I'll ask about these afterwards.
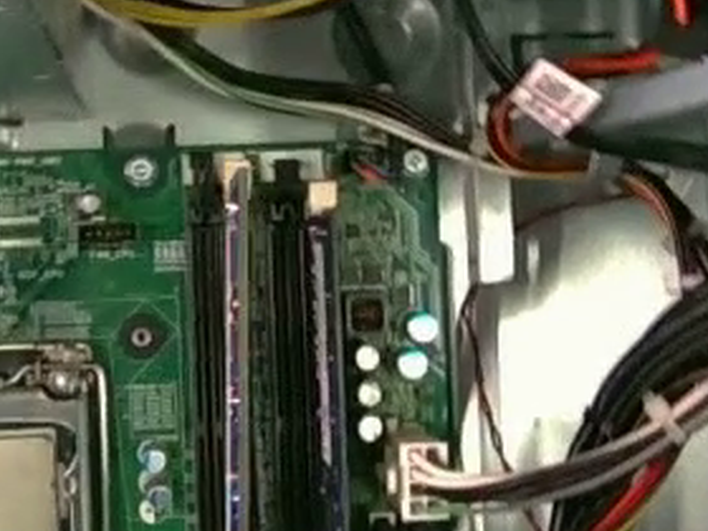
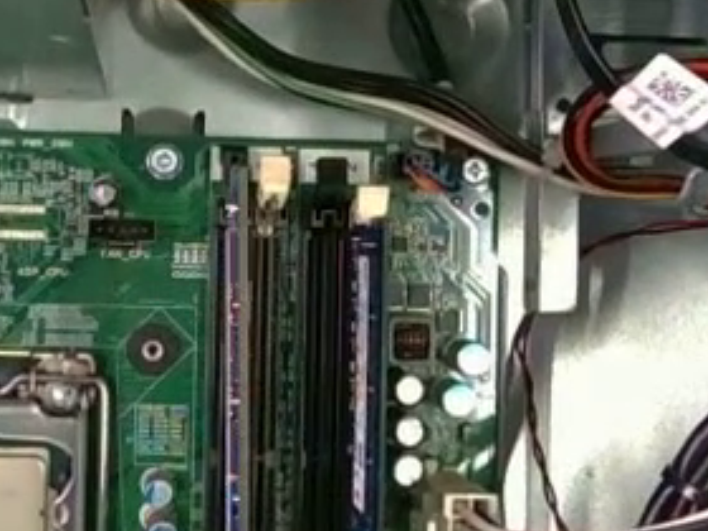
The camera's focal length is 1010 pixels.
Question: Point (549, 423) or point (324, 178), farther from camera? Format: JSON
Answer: {"value": "point (549, 423)"}

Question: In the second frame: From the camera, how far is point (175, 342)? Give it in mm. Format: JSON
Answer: {"value_mm": 228}

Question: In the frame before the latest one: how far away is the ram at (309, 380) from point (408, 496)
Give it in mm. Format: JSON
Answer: {"value_mm": 37}

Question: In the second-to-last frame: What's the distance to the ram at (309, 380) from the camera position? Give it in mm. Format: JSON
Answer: {"value_mm": 257}

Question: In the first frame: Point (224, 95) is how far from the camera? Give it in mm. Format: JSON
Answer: {"value_mm": 256}

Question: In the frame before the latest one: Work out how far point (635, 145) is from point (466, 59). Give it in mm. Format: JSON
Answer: {"value_mm": 79}

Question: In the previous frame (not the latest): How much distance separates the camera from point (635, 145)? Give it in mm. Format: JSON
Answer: {"value_mm": 215}

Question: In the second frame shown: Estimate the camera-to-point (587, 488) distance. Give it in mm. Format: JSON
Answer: {"value_mm": 265}

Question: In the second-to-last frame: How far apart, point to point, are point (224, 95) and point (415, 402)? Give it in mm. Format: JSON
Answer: {"value_mm": 94}

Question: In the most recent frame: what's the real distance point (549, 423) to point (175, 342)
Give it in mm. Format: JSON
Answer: {"value_mm": 97}

